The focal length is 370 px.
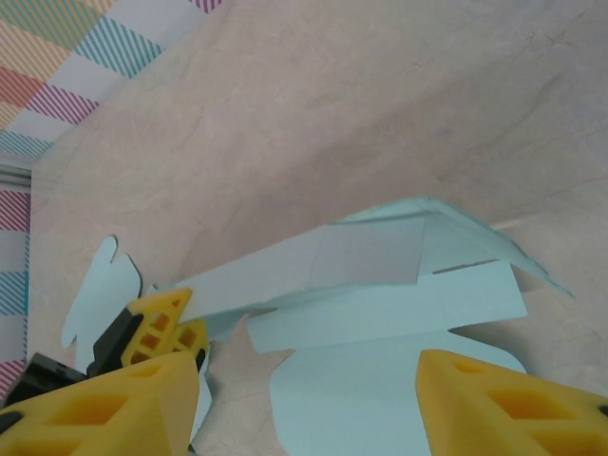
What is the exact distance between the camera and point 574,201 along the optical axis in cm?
22.1

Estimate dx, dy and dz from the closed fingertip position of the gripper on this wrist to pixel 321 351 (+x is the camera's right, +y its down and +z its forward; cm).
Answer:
(1.7, 6.9, 22.2)

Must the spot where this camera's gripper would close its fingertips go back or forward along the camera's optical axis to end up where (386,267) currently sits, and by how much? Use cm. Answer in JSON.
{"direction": "forward", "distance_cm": 5.2}

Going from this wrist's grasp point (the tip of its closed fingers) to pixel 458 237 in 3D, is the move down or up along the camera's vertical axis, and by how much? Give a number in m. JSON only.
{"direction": "up", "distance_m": 0.031}

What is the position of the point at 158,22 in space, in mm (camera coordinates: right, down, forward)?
(-179, -263, 469)

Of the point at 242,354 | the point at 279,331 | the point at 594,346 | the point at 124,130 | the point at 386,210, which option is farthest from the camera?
the point at 124,130

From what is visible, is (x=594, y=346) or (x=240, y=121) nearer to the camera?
(x=594, y=346)

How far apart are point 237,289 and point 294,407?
0.181 metres

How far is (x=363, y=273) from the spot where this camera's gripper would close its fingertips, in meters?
0.063

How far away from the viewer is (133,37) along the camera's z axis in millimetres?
488

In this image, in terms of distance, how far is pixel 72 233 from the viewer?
620 millimetres

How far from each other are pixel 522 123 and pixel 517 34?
0.062 metres

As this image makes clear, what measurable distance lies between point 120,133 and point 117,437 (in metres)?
0.581

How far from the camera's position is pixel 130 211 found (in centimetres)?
51.7

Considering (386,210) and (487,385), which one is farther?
(386,210)

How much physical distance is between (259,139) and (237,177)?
47mm

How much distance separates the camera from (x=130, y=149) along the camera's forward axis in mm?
533

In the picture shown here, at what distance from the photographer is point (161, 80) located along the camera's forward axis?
1.650ft

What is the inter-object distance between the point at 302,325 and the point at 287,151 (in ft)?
0.532

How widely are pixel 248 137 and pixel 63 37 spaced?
30.1cm

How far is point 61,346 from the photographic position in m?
0.605

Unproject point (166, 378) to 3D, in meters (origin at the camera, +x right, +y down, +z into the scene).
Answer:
(-0.027, 0.030, 0.076)

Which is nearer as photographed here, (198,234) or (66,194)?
(198,234)

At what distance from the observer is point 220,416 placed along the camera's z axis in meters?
0.378

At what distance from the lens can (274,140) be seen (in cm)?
36.9

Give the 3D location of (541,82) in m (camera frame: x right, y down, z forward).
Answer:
(0.155, -0.094, 0.237)

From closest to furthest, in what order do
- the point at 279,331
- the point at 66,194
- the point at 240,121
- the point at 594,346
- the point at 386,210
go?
the point at 386,210 → the point at 594,346 → the point at 279,331 → the point at 240,121 → the point at 66,194
